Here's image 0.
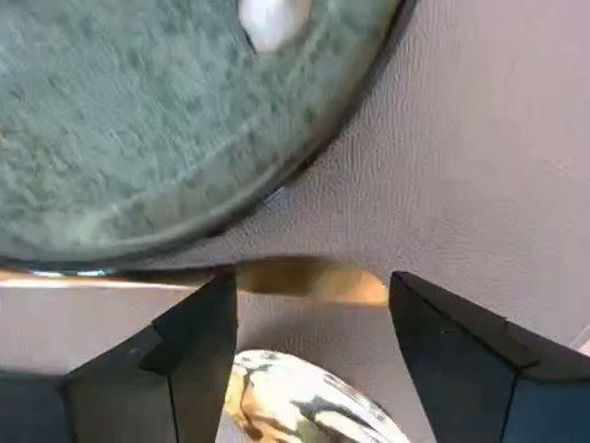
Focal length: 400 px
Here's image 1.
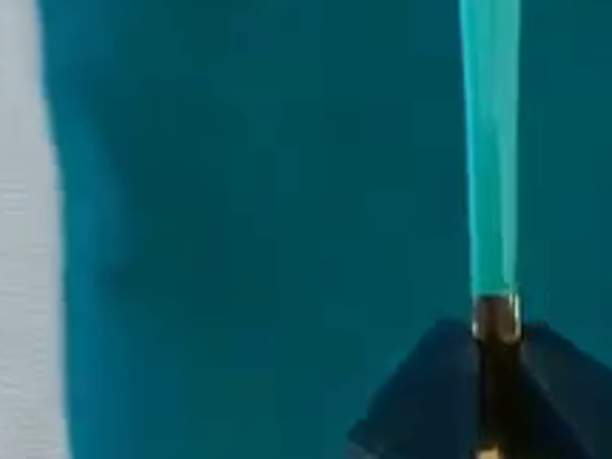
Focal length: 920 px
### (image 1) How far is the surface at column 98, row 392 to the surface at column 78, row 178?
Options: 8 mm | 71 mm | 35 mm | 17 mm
35 mm

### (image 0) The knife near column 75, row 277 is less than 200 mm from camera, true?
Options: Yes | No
Yes

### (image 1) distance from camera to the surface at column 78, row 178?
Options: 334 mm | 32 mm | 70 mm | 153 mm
153 mm

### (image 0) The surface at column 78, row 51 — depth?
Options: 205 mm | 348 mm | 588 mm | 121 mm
121 mm

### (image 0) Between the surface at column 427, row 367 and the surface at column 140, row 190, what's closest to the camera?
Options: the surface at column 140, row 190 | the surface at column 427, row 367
the surface at column 427, row 367

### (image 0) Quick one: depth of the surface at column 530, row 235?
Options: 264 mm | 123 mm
123 mm

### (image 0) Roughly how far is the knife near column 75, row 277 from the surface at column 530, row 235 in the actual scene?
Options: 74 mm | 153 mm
153 mm

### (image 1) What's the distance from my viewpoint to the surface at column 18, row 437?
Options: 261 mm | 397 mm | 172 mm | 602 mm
172 mm

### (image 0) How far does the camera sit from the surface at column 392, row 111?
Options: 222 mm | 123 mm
123 mm

